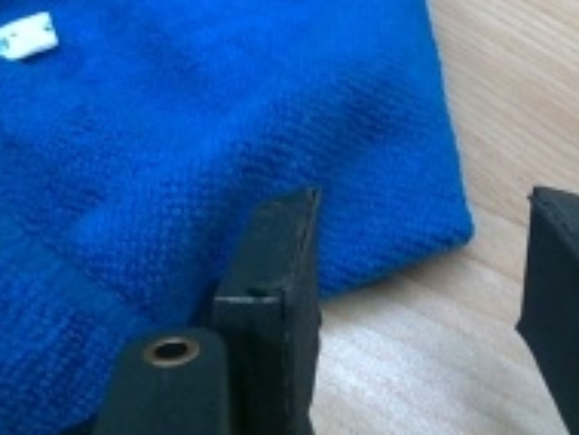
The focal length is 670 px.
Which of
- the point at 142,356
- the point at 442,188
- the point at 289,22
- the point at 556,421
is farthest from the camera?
the point at 289,22

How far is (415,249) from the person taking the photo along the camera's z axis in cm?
14.2

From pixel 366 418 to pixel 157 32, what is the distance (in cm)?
11.4

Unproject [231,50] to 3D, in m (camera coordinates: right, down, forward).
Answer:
(-0.014, -0.043, 0.173)

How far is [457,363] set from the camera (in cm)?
13.5

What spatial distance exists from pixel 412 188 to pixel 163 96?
6.8 centimetres

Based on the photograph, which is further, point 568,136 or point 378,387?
point 568,136

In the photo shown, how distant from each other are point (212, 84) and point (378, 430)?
92 millimetres

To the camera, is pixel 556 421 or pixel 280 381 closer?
pixel 280 381

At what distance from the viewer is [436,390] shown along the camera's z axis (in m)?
0.133

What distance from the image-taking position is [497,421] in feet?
0.422

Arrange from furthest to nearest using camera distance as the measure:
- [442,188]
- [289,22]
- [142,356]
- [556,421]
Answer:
[289,22], [442,188], [556,421], [142,356]

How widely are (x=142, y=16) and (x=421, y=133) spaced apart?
0.085 metres

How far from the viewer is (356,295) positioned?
0.146m

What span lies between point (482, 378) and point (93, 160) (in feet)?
0.329

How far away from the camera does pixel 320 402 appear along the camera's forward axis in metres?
0.136

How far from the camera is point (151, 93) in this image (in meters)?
0.173

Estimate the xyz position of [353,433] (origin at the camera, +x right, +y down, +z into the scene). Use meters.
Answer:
(0.013, 0.042, 0.132)

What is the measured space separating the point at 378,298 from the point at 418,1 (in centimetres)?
8.2

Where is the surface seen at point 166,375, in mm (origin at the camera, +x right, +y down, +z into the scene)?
(-11, 15, 65)

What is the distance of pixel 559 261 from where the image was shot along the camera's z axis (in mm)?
86

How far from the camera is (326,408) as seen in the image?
13.5cm

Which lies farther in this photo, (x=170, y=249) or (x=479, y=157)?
(x=479, y=157)
